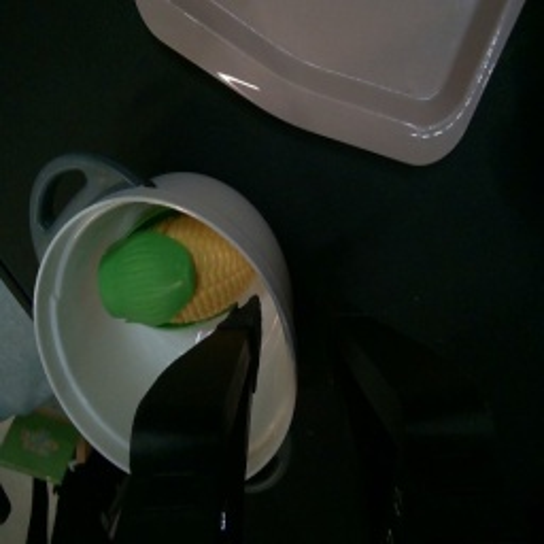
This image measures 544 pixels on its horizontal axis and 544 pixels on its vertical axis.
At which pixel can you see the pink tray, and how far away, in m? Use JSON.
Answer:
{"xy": [341, 77], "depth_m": 0.112}

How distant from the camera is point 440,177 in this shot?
0.401 feet

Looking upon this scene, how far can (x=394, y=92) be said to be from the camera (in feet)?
0.364

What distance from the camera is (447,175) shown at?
122 millimetres

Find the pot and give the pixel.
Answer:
[111,383]
